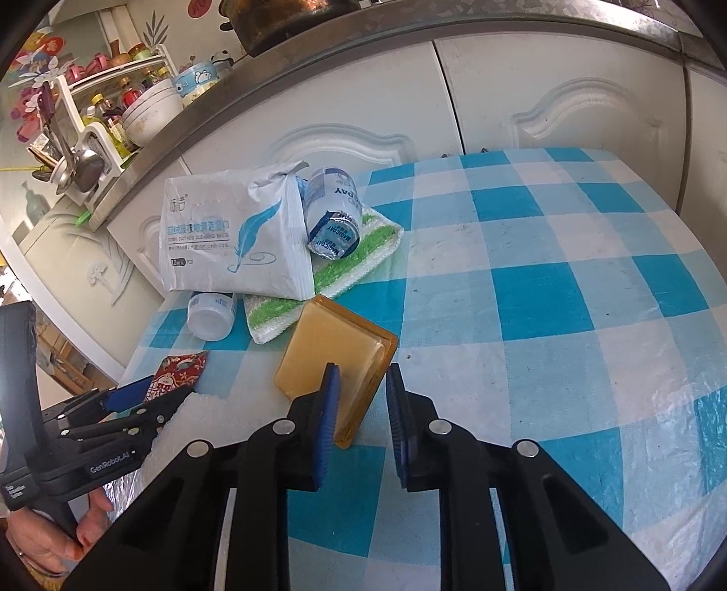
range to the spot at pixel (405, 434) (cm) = 7
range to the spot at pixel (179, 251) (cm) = 19
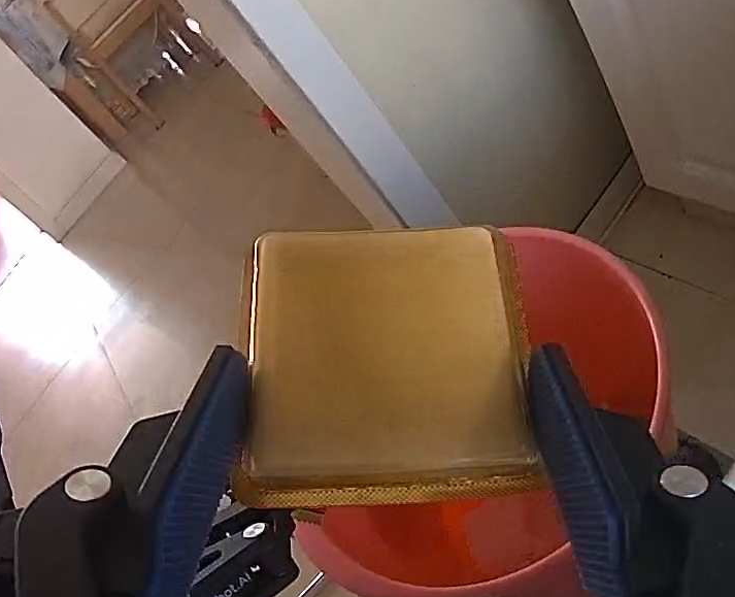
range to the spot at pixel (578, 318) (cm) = 39
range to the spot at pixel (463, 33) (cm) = 66
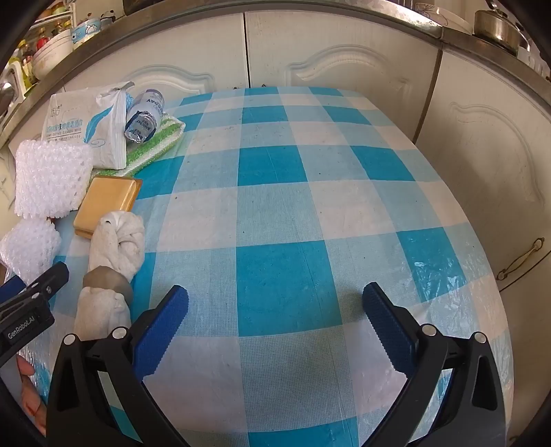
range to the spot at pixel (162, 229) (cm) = 13
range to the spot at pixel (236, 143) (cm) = 19
